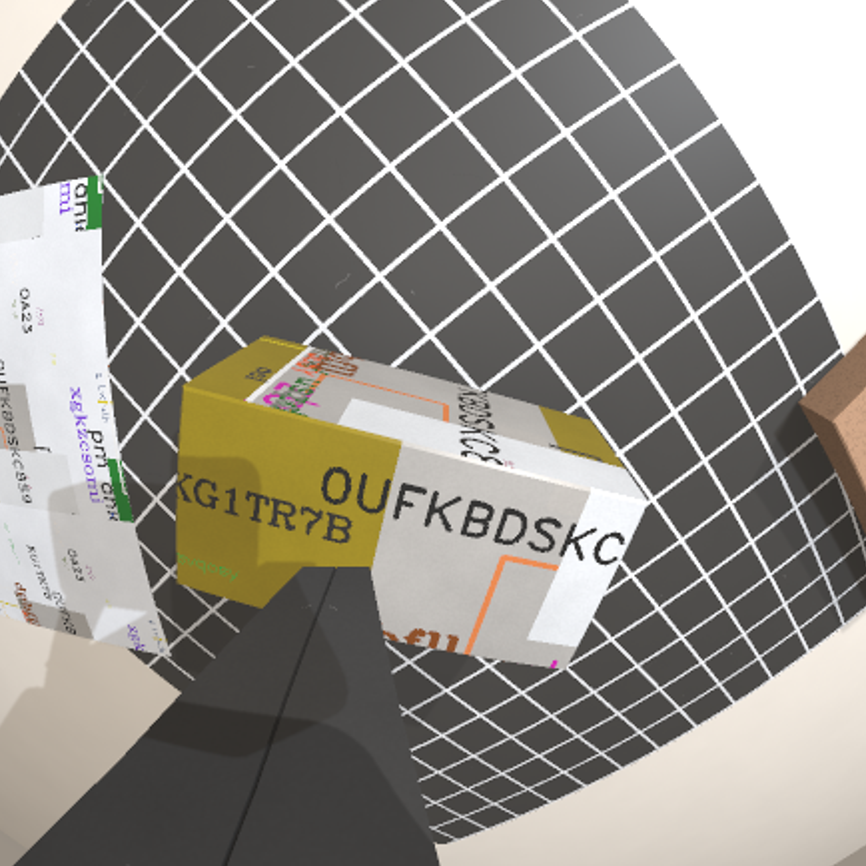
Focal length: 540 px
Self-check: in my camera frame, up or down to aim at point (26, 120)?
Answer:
up
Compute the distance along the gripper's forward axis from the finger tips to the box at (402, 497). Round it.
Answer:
3 cm
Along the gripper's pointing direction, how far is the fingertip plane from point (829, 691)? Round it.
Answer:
10 cm
